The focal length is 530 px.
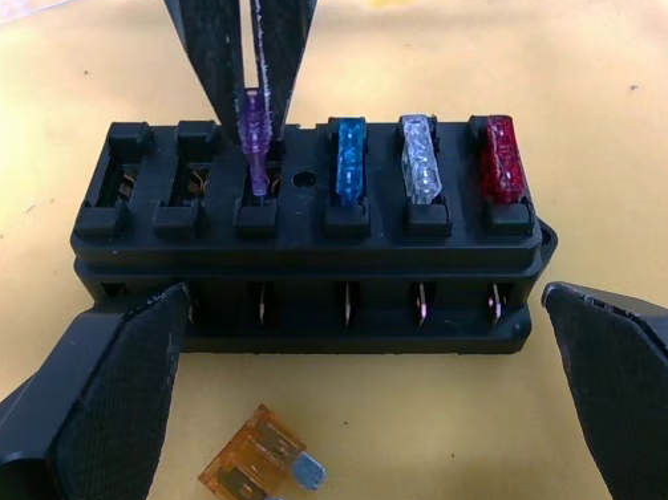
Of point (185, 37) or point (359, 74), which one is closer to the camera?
point (185, 37)

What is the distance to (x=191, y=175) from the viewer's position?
0.111 m

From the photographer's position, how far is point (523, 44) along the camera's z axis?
0.179 m

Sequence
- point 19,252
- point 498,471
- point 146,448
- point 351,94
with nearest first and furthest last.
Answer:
point 146,448 < point 498,471 < point 19,252 < point 351,94

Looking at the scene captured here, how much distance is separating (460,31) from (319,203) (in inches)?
4.63

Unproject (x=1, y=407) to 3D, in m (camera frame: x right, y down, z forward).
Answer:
(-0.039, 0.019, 0.060)

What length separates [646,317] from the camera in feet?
0.241

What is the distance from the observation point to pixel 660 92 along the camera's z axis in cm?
16.3

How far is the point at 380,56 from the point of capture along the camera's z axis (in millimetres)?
178

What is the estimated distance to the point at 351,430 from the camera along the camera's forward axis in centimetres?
10.7

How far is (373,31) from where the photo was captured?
0.615 feet

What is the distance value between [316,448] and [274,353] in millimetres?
22

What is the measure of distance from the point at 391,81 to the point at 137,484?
13.8cm

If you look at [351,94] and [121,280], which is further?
[351,94]

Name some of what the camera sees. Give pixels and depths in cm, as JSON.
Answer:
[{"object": "black fuse box", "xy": [306, 252], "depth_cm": 9.6}]

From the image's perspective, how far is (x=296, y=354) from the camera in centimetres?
11.5

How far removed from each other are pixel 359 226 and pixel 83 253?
5.2 centimetres

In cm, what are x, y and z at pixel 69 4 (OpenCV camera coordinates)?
(-10.3, -9.6, 20.1)
